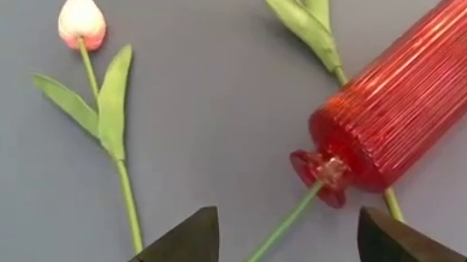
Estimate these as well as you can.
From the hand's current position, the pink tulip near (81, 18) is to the left.
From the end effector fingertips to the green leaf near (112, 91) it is 20.0 cm.
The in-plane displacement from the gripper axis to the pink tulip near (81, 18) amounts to 14.1 cm to the left and 5.3 cm up.
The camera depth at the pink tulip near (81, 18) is 29.1 cm.
